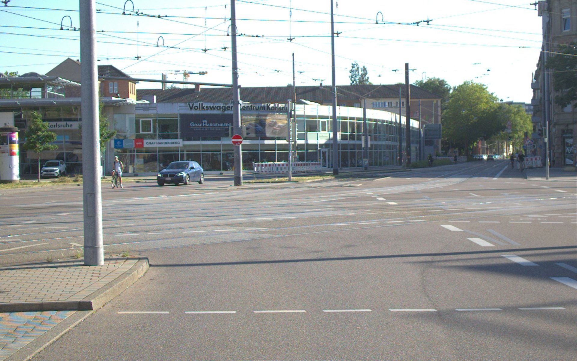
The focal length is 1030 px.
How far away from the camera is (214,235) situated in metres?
20.2

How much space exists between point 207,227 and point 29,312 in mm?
12906

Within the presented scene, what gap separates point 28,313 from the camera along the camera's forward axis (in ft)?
33.3

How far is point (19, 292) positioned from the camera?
10977 millimetres

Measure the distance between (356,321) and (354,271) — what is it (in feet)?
14.6

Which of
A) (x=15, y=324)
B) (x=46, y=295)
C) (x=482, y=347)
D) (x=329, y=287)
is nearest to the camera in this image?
(x=482, y=347)

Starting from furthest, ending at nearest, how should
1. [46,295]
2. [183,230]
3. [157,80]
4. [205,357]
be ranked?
[157,80], [183,230], [46,295], [205,357]

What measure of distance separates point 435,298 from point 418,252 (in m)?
5.40

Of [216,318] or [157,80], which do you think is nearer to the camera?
[216,318]

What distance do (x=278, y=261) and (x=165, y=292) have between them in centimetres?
379

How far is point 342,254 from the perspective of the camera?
16.9m

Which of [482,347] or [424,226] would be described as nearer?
[482,347]

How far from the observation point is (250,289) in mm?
12436

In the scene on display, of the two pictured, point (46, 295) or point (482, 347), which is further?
point (46, 295)

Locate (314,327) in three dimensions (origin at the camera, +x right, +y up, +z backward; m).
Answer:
(0.26, -1.41, -9.67)

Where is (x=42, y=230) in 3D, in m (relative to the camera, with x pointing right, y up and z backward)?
(-5.34, -1.17, -22.52)

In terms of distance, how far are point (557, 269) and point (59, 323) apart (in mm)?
8144

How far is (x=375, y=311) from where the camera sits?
10688 mm

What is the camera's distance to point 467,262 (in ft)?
51.8

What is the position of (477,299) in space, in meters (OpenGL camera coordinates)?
(2.19, -1.40, -11.82)

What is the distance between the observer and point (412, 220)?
23966mm

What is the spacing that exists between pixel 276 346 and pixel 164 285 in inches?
167

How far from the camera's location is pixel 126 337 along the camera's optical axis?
9.14m
